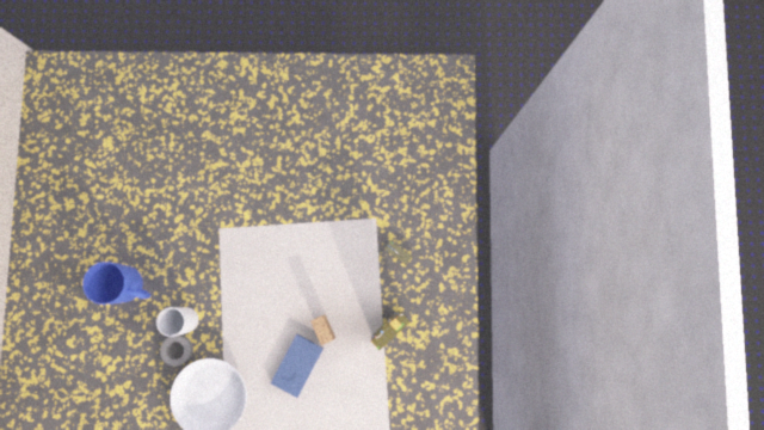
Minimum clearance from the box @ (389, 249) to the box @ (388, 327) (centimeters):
8.4
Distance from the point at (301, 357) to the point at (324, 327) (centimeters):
8.4
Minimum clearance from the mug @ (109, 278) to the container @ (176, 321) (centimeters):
4.4
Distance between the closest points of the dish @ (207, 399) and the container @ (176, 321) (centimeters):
5.4
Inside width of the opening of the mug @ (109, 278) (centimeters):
7.0
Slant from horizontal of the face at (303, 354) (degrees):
0
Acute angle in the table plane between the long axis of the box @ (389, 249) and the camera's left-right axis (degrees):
35
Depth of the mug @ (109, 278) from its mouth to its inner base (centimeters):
7.9
